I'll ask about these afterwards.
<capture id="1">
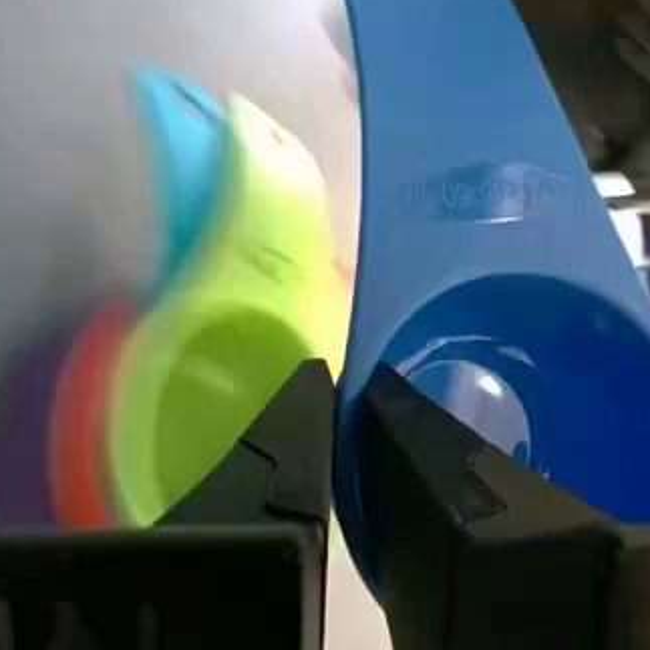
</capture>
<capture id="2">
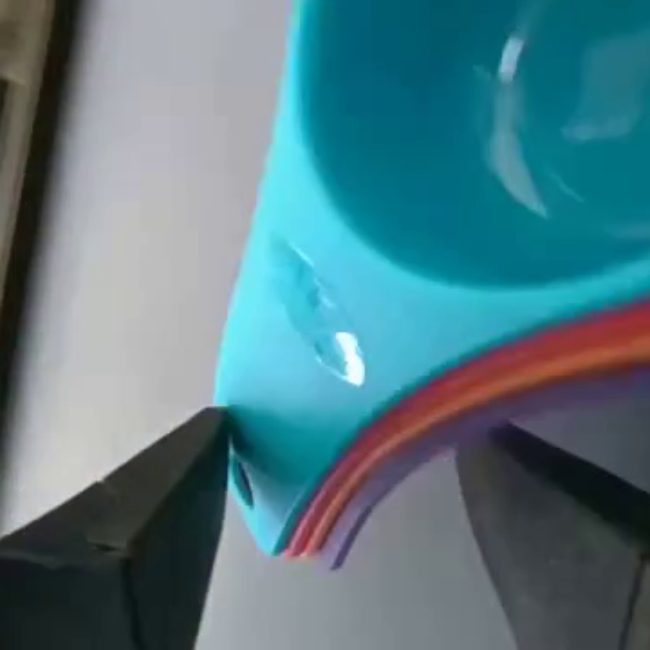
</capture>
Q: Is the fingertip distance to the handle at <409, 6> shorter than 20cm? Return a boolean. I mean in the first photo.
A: True
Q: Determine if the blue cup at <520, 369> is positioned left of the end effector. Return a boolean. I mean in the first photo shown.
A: False
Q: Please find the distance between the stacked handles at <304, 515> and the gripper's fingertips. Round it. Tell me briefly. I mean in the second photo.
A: 2cm in a straight line.
